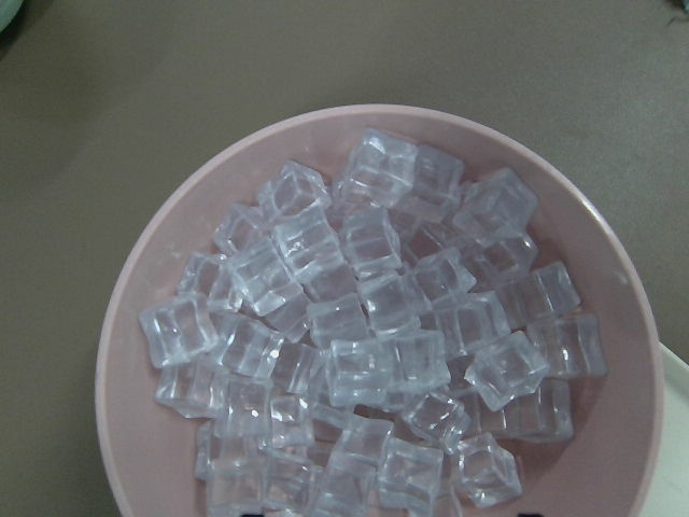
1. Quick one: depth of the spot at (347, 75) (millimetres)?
299 mm
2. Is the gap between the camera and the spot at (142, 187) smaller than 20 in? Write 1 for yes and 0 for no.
1
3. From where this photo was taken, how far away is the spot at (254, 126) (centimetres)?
29.8 cm
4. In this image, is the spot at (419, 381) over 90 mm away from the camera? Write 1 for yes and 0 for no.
1
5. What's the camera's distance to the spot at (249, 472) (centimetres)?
20.8 cm
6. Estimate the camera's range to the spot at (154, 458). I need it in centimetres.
19.7 cm
